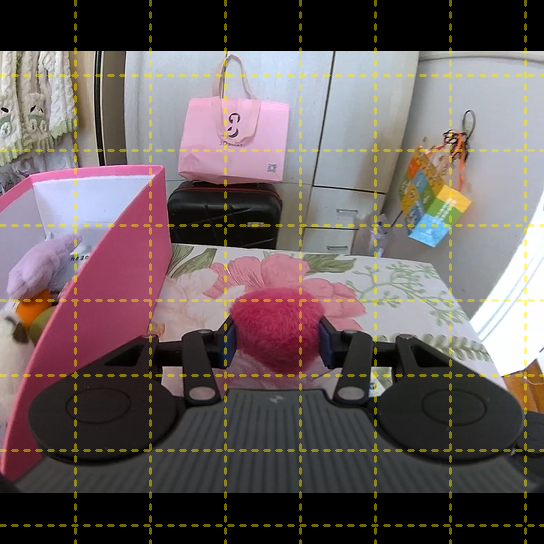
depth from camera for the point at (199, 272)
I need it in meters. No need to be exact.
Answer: around 0.27 metres
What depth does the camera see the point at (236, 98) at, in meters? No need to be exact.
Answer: around 0.65 metres
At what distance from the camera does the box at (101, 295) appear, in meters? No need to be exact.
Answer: around 0.12 metres
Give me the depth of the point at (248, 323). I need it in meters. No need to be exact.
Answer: around 0.13 metres
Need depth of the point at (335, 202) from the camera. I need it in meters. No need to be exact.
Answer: around 1.00 metres
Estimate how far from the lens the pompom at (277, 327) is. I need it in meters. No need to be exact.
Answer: around 0.13 metres
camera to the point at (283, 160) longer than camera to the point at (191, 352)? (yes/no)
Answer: yes
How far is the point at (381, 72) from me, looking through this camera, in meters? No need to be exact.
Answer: around 0.67 metres
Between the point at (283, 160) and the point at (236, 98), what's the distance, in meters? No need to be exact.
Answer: around 0.25 metres
